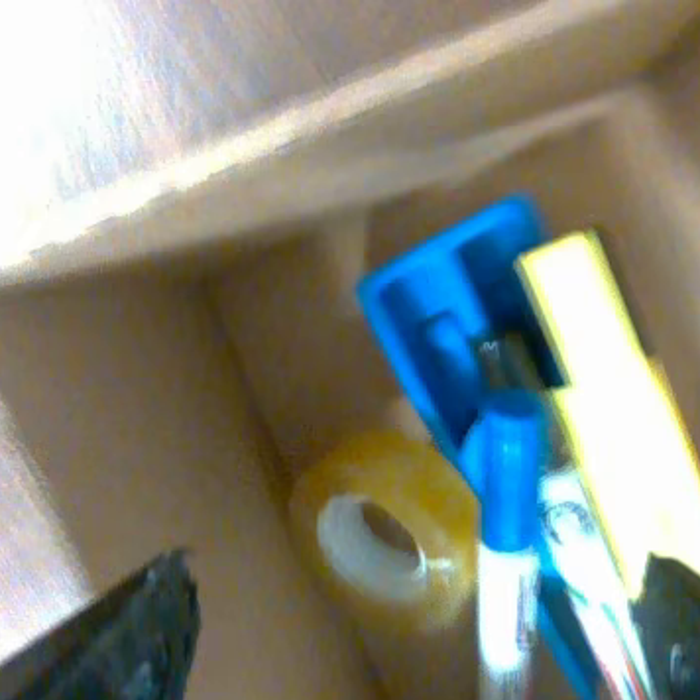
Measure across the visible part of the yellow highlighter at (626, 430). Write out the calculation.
True size ≈ 2.7 cm
Opposite edges: (573, 452), (677, 411)
Size in the image = √((677 - 573)² + (452 - 411)²) = 112 px
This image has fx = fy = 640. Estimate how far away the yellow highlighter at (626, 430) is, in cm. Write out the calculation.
Distance from the camera = focal length × true size / size in the image = 640 × 2.7 / 112 = 15.4 cm
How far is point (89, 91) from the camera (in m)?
0.19
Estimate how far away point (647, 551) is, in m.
0.16
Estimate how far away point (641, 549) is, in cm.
15.9
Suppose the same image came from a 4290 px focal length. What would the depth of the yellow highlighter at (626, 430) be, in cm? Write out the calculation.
Distance from the camera = focal length × true size / size in the image = 4290 × 2.7 / 112 = 103.4 cm
